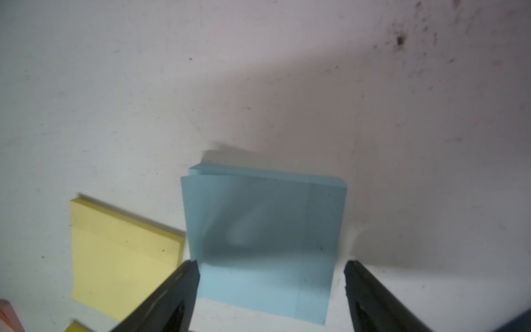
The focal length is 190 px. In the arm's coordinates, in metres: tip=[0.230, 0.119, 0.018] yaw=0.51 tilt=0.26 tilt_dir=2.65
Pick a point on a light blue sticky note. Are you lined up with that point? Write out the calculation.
Light blue sticky note: at (281, 248)
Going straight down, the gripper lands at: (269, 263)
Offset right in the picture ≈ 0.007 m
Offset up in the picture ≈ 0.010 m
Picture right, in the arm's axes = (cos(yaw), sin(yaw)) = (cos(0.51), sin(0.51)) = (0.873, 0.488)
Picture up, in the arm's axes = (-sin(yaw), cos(yaw)) = (-0.488, 0.873)
Move = offset right × picture right + offset up × picture up = 0.007 × (0.873, 0.488) + 0.010 × (-0.488, 0.873) = (0.001, 0.012) m
New position = tip + move = (0.230, 0.119) + (0.001, 0.012) = (0.231, 0.131) m
Length of the move = √(0.001² + 0.012²) = 0.012 m
Lined up (within 0.02 m)? 0.012 < 0.02, so yes
